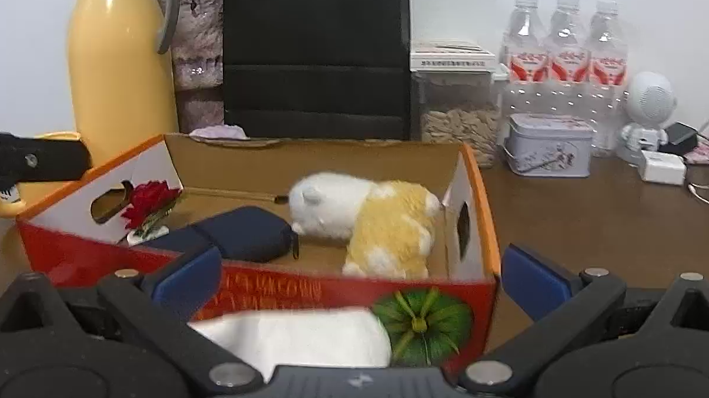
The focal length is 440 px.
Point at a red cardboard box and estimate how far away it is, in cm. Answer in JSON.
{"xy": [437, 320], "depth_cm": 20.6}
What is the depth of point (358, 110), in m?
0.558
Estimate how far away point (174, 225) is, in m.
0.395
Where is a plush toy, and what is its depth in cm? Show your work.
Pixel: (394, 228)
Edges: (354, 224), (433, 240)
Apparent span = √((433 - 354)² + (240 - 224)²) = 81 px
Actual span ≈ 5.7 cm
Distance = focal length · actual span / apparent span = 440 · 5.7 / 81 = 31.0 cm
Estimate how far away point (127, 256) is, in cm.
22.3
